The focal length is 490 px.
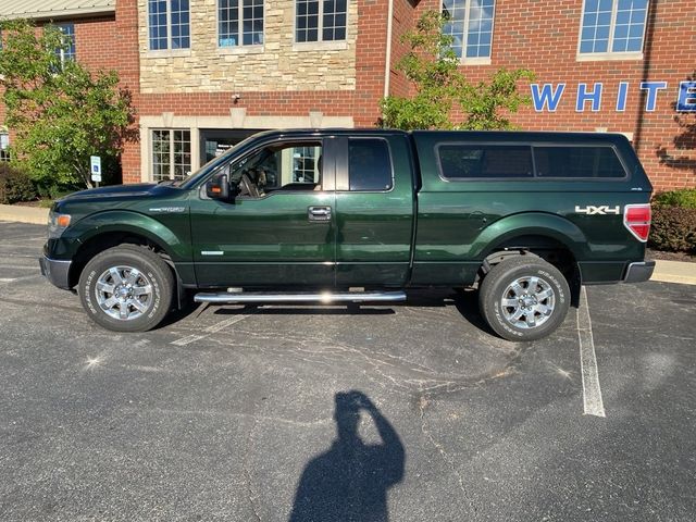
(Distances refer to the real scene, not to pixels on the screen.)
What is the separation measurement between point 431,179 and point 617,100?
8914 mm

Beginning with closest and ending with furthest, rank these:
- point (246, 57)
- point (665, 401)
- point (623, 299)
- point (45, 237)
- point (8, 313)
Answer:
point (665, 401) < point (8, 313) < point (623, 299) < point (45, 237) < point (246, 57)

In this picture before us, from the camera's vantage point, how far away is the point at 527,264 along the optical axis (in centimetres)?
476

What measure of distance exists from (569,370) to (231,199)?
3421mm

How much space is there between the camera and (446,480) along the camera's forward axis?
269 centimetres

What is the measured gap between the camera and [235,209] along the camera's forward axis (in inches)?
184

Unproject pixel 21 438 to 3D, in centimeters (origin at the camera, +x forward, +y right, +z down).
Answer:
(300, -201, 109)

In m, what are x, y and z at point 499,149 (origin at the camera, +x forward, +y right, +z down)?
(4.83, 1.50, -1.10)

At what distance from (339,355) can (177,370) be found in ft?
4.56

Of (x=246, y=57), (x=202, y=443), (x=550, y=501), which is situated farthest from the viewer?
(x=246, y=57)

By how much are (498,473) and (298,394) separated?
1.53 metres

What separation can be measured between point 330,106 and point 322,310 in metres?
7.84

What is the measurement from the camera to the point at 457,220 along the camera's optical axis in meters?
4.69

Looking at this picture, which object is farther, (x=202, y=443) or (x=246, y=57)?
(x=246, y=57)

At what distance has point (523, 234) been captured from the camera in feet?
15.5

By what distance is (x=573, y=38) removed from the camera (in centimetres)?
1126

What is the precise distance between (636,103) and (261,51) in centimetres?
906

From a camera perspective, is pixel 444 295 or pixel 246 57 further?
pixel 246 57

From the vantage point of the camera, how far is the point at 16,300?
231 inches

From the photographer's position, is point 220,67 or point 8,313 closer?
point 8,313

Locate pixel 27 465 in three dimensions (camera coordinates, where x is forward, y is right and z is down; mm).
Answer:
(2734, -1796, 1150)

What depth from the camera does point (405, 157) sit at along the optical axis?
4777 millimetres

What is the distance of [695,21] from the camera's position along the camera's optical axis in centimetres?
1044
